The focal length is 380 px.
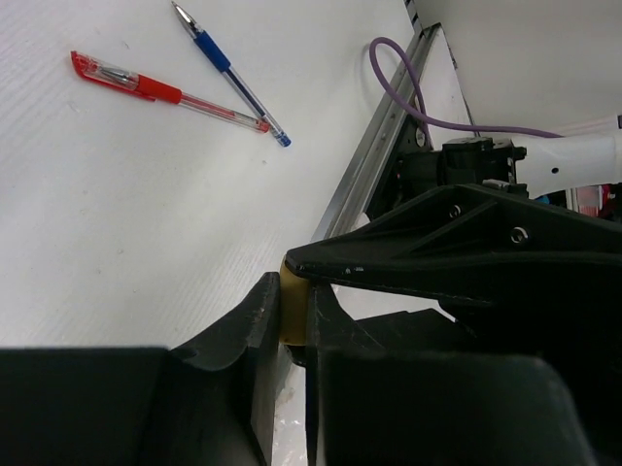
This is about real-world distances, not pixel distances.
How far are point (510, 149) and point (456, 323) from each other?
30.7 cm

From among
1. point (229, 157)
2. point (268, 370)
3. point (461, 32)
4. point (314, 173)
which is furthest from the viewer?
point (461, 32)

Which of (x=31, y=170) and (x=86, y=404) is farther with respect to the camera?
(x=31, y=170)

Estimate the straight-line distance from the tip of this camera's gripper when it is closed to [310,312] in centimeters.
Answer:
4.6

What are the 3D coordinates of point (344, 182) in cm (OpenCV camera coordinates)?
(4.1, -6.3, 41.9)

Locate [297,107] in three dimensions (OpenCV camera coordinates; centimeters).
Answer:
(-0.9, -12.3, 35.3)

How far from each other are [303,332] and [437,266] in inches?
1.99

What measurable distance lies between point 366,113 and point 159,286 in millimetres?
319

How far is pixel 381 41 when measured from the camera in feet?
1.513

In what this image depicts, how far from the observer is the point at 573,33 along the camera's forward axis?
0.579 meters

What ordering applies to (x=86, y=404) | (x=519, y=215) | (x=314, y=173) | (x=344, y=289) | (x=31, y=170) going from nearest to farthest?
(x=86, y=404)
(x=519, y=215)
(x=31, y=170)
(x=314, y=173)
(x=344, y=289)

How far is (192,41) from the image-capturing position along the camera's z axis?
264 millimetres

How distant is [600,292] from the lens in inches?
3.93

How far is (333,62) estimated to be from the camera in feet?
1.301

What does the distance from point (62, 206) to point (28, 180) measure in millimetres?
20

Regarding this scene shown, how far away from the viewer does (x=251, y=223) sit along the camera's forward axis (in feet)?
1.023

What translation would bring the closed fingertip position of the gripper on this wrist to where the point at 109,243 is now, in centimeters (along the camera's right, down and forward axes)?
(-11.2, -1.5, 7.5)

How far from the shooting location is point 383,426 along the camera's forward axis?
30 mm

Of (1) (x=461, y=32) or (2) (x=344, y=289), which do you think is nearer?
(2) (x=344, y=289)

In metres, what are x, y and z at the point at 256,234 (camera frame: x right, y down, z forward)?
(-0.042, -0.004, 0.317)

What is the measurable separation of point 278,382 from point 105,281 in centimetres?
18.3

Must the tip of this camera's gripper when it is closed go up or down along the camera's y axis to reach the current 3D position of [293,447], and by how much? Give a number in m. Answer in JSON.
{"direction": "down", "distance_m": 0.180}

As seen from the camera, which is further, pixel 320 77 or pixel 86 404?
pixel 320 77

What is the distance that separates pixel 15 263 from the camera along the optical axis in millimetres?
189

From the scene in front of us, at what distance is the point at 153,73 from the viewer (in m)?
0.243

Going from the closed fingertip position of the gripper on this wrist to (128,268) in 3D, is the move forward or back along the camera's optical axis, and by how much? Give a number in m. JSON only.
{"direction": "forward", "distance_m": 0.084}

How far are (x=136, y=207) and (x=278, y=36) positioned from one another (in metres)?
0.201
